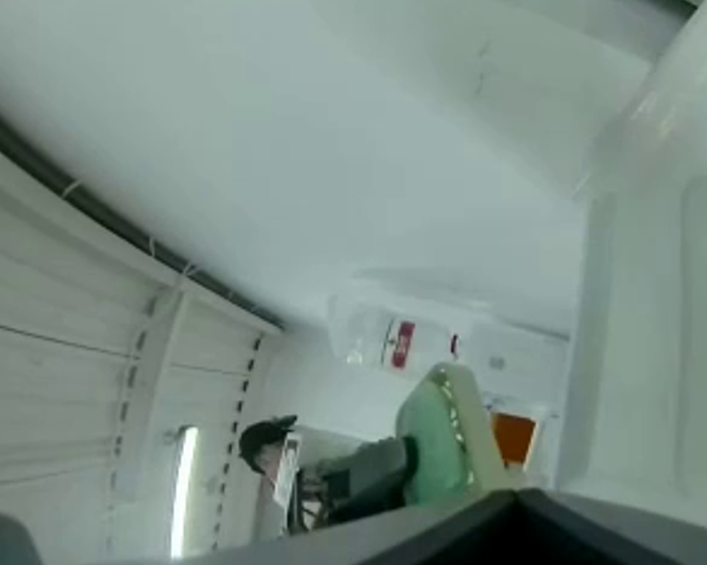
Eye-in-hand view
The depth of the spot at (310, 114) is 67.6 cm.
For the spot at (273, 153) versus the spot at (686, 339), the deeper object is the spot at (273, 153).
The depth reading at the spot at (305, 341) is 403.3 cm.
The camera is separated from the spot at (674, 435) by 21.0 cm.
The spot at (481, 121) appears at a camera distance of 51.3 cm.
